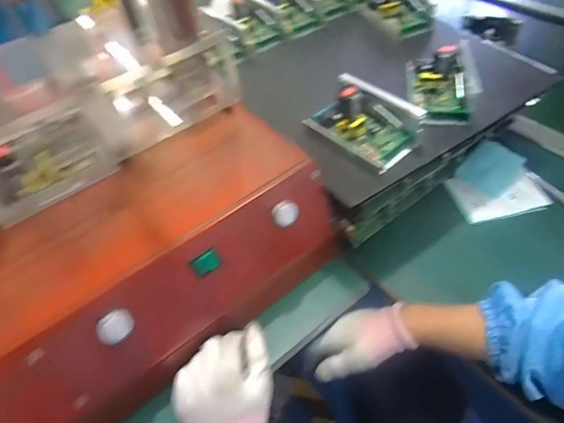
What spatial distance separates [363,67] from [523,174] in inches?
13.00

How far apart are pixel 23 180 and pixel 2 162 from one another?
0.025 meters

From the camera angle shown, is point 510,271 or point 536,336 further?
point 510,271

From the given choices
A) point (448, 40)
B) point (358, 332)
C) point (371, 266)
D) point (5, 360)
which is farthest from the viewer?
point (448, 40)

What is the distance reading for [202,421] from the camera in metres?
0.398

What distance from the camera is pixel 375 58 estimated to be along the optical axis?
69.3 centimetres

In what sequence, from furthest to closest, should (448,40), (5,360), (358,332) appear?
(448,40) → (358,332) → (5,360)

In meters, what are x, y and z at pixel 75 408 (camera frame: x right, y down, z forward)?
(-0.192, 0.184, 0.376)

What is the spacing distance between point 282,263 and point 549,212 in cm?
38.6

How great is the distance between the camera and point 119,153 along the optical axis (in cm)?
45.0

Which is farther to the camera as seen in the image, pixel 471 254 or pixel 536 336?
pixel 471 254

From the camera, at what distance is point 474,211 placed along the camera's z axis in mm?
568

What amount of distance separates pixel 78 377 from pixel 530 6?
1101 mm

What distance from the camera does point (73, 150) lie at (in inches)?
17.59

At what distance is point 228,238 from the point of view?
46.6cm

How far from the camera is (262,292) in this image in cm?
50.1

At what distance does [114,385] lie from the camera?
15.59 inches

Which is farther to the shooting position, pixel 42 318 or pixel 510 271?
pixel 510 271

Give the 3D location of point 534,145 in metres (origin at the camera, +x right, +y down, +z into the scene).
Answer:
(0.418, -0.109, 0.626)

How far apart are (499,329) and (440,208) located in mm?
206

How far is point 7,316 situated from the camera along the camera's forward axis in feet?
1.210

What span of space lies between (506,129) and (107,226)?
0.624 meters

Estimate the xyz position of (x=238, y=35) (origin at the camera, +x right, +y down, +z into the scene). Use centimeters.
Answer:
(-7.1, -29.2, 65.3)
